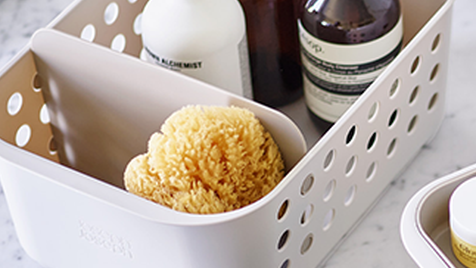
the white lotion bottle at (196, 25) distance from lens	1.58 m
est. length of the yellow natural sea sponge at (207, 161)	0.11 m
